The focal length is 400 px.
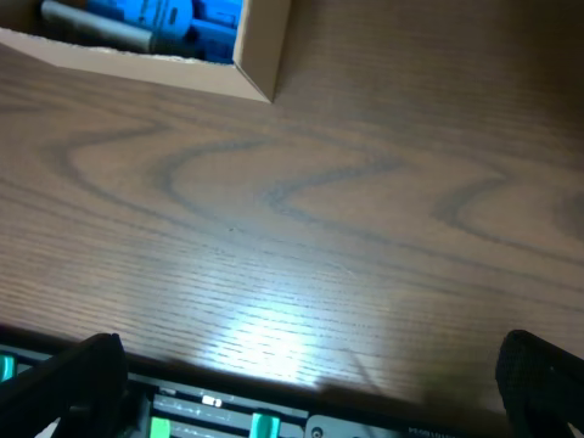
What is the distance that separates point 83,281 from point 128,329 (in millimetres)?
58

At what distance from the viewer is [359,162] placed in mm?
315

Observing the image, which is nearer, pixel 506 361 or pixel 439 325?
pixel 506 361

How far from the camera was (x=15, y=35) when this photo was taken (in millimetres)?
250

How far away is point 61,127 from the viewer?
13.69 inches

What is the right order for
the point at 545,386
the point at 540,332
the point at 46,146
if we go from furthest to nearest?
the point at 46,146, the point at 540,332, the point at 545,386

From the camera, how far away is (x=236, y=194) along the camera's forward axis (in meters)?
0.33

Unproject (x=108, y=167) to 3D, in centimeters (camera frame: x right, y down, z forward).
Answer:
(-15.7, -4.4, 34.4)

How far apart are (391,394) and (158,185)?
0.26 metres

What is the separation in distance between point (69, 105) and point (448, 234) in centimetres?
33.6

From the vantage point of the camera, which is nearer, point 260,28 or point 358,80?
point 260,28

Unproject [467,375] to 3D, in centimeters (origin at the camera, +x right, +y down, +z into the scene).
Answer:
(14.3, 12.7, 31.3)

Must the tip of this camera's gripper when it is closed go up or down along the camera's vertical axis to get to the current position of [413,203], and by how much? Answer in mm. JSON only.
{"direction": "up", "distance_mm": 47}

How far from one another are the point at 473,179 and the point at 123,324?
0.32 meters

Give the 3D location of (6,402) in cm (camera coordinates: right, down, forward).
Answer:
(-4.5, 2.9, 6.4)

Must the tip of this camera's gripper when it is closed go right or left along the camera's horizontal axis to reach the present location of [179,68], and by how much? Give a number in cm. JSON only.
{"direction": "left", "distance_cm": 7.5}

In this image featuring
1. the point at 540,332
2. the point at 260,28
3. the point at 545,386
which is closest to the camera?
the point at 545,386

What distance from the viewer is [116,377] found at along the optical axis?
95 mm

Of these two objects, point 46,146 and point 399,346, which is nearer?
point 399,346

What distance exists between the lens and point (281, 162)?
323mm

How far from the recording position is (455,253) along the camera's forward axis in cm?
30.8

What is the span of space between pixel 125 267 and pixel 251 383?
0.485 ft

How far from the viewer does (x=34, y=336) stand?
0.36 meters

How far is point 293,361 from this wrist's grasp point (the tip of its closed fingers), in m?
0.25

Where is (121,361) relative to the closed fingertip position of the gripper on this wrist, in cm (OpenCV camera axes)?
(-4.5, 0.0, 0.3)

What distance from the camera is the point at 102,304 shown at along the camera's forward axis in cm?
35.3

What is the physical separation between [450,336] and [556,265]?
0.10 metres
